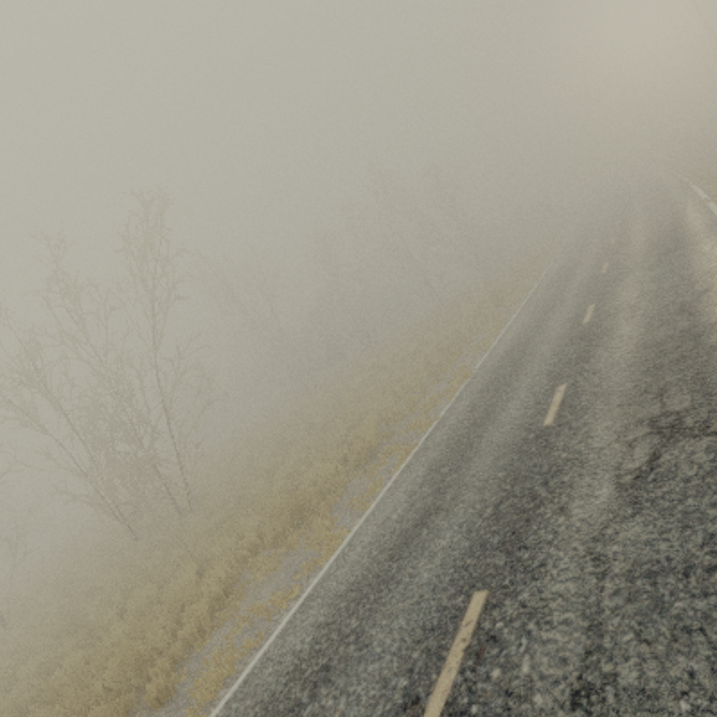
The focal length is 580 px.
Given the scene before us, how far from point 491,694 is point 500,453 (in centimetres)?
512

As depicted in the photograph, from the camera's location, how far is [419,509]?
9.90m

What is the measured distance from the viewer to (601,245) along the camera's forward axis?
26.3 m

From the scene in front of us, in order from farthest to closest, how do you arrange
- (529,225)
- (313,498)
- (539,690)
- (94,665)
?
(529,225)
(313,498)
(94,665)
(539,690)

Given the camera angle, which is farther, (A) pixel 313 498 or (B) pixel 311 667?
(A) pixel 313 498

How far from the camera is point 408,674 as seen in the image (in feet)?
20.0

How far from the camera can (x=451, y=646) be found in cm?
614

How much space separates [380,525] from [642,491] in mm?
4635

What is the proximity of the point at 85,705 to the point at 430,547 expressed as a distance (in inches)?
248

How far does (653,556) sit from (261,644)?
5.85m

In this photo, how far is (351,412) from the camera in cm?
2083

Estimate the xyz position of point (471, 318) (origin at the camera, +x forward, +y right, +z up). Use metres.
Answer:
(28.32, 5.34, 2.05)

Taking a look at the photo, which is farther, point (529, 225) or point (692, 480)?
point (529, 225)

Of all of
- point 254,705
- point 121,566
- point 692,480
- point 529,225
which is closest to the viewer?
point 692,480

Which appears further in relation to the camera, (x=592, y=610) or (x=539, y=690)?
(x=592, y=610)

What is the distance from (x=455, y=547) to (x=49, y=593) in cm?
1957

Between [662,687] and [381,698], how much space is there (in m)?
2.59

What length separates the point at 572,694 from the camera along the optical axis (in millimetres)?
4861

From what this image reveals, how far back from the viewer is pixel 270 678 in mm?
7649

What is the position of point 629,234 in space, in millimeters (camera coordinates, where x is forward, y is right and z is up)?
(24549, 11174, 5292)

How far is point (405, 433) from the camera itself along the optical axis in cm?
1598
